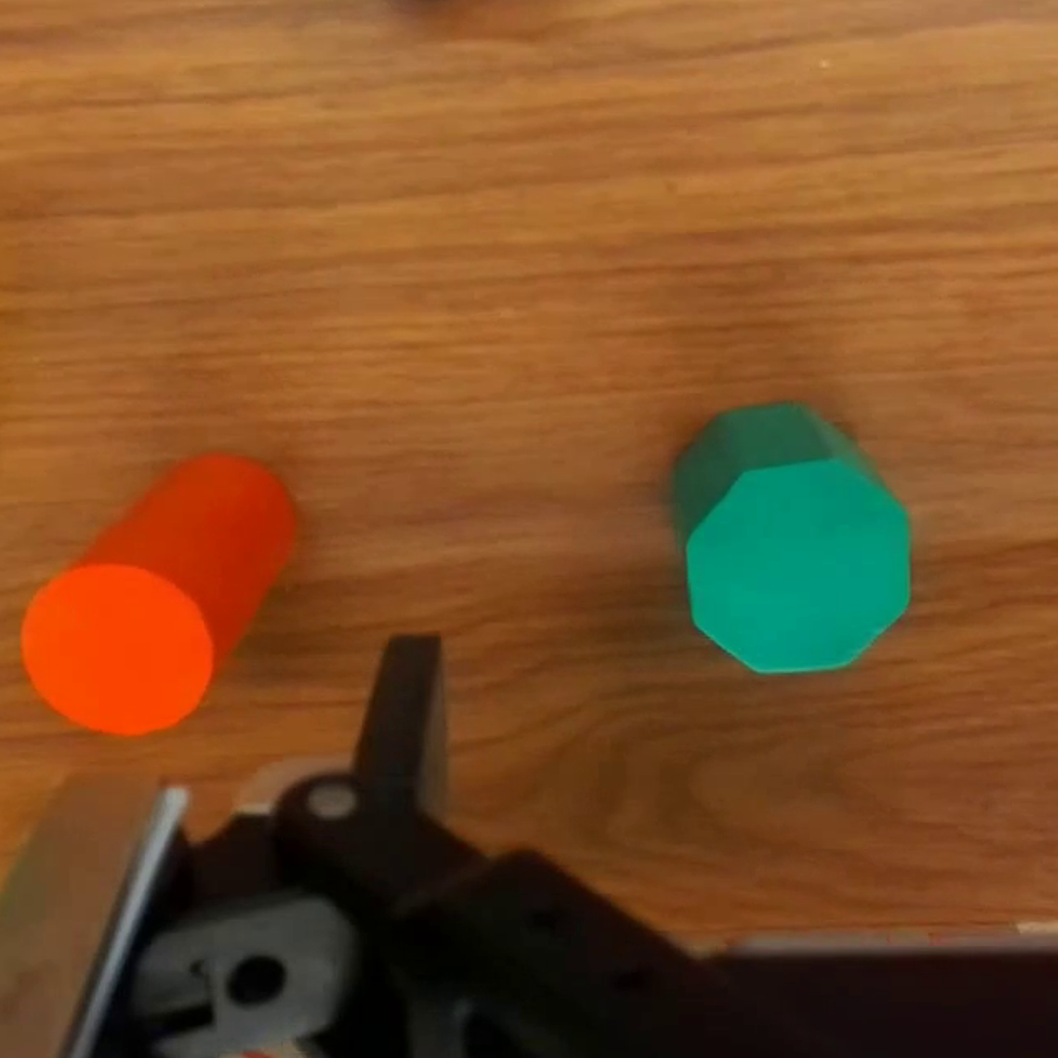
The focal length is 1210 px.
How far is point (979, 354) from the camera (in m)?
0.243
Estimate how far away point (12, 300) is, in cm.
24.4
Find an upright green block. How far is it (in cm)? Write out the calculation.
Position in the image: (798, 568)
Edge pixels: (682, 548), (908, 527)
Size in pixels = √((908 − 682)² + (548 − 527)²) = 227 px
Physical size ≈ 3.9 cm
Depth = focal length × physical size ÷ size in pixels = 1210 × 3.9 ÷ 227 = 20.8 cm
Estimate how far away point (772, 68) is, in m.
0.225
